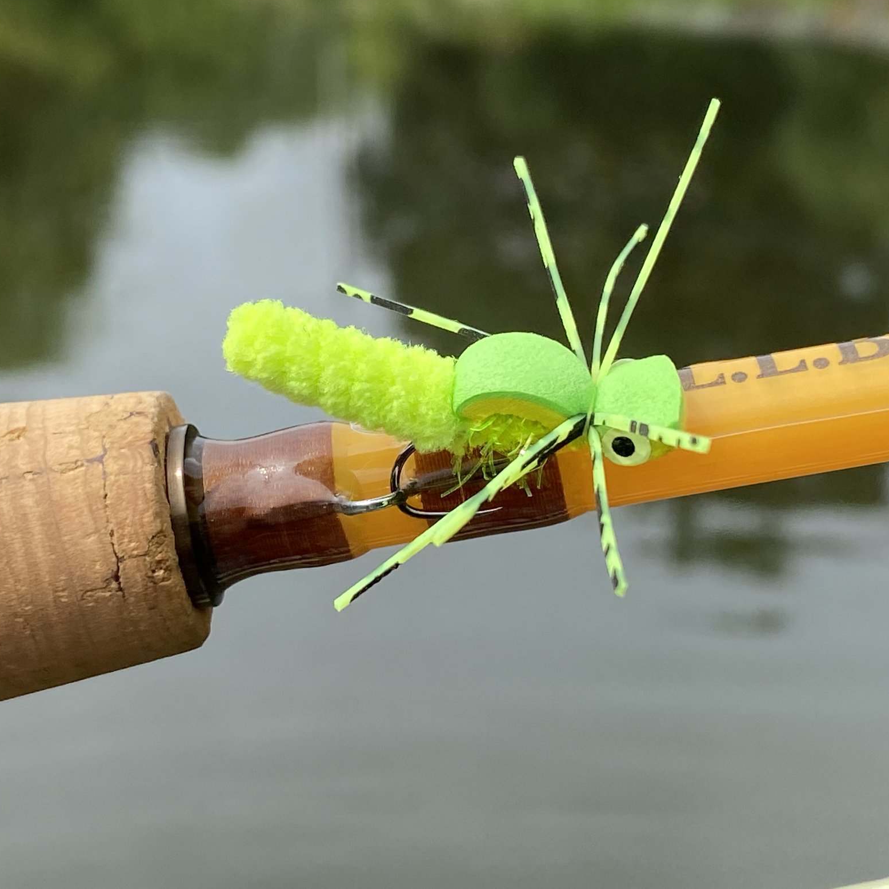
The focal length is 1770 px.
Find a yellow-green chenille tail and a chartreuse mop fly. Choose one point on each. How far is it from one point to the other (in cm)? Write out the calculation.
Yellow-green chenille tail: pixel (347, 372), depth ≈ 12.8 cm
Chartreuse mop fly: pixel (487, 384), depth ≈ 12.7 cm
Difference in the image plane ≈ 1.0 cm
Depth difference = 12.8 - 12.7 = 0.1 cm
Distance = sqrt(difference in the image plane^2 + depth difference^2) = sqrt(1.0^2 + 0.1^2) = 1.0 cm
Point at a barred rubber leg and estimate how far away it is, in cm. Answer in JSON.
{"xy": [661, 238], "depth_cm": 13.8}
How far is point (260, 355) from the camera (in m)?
0.126
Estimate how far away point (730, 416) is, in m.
0.131
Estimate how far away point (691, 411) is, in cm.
13.1
